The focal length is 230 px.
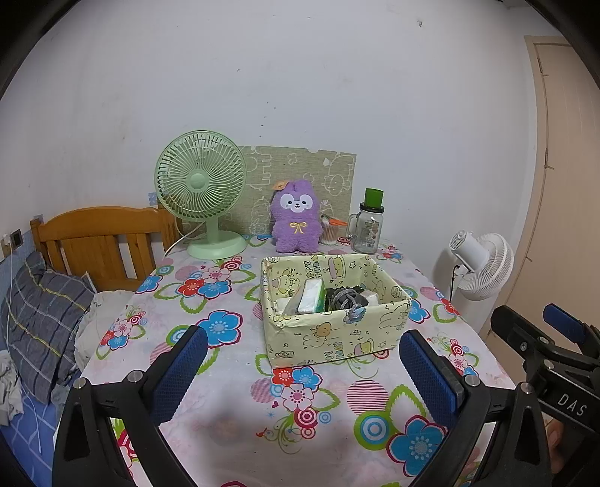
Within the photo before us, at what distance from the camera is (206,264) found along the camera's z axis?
54.7 cm

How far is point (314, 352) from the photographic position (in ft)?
0.93

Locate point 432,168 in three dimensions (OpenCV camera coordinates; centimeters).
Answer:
(48.5, -35.0, 70.5)

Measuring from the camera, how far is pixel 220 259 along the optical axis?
0.57 m

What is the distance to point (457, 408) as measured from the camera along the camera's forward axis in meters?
0.05

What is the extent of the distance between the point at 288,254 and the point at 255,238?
149mm

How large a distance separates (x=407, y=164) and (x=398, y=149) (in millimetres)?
67

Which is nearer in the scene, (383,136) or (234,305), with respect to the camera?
(234,305)

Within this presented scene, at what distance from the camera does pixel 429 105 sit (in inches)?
23.30

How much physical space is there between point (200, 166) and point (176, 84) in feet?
1.31

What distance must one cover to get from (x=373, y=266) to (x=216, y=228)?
0.44m

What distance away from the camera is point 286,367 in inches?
11.57

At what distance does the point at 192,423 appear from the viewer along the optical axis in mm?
200

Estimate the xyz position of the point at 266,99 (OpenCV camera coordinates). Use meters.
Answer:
(-0.108, -0.487, 0.560)

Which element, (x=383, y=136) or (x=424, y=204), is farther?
(x=424, y=204)

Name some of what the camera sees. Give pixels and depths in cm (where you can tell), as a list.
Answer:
- purple plush bunny [296, 220]: 61.8 cm
- pale yellow cartoon-print fabric box [330, 337]: 27.6 cm
- floral tablecloth [224, 374]: 27.6 cm
- white floor fan [482, 260]: 66.8 cm
- tissue pack [312, 296]: 27.8 cm
- wooden bed headboard [101, 243]

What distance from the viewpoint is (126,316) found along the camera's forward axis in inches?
13.34

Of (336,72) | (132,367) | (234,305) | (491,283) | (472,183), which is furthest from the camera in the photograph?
(472,183)
